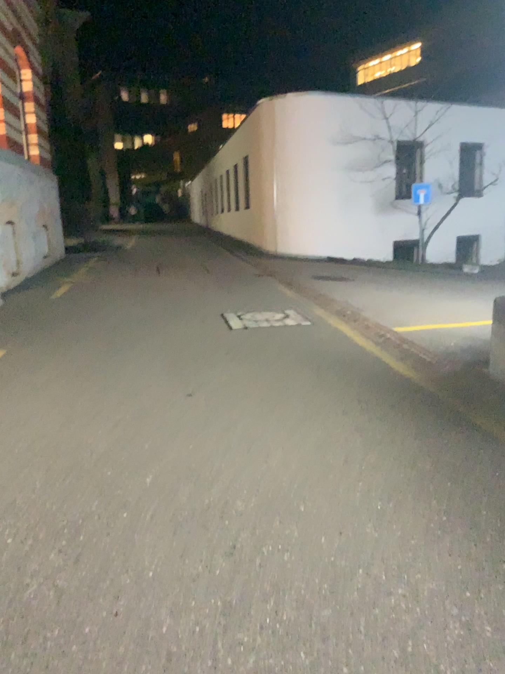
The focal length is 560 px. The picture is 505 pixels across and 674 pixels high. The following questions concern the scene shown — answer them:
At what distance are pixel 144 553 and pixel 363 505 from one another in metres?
1.12

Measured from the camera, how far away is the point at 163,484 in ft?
10.2

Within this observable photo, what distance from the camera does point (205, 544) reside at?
2.57m

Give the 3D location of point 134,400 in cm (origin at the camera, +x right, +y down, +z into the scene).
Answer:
(-91, 54, 436)

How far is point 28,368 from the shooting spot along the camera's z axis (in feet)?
16.4

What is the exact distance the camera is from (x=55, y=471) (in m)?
3.28

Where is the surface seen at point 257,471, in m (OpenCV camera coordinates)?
(0.04, 0.82, 3.27)

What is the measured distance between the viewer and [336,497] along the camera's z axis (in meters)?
2.97

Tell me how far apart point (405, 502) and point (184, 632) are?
137 cm

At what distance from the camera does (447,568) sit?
2.40 metres

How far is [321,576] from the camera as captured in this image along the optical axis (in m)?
2.34

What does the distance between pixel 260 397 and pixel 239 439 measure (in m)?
0.77

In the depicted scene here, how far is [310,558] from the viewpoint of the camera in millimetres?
2463

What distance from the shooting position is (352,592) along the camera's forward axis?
2.25 metres

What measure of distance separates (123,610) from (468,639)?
1.27 meters

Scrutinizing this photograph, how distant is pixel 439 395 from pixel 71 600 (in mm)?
3183

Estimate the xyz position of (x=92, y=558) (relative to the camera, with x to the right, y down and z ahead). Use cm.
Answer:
(-70, 100, 247)
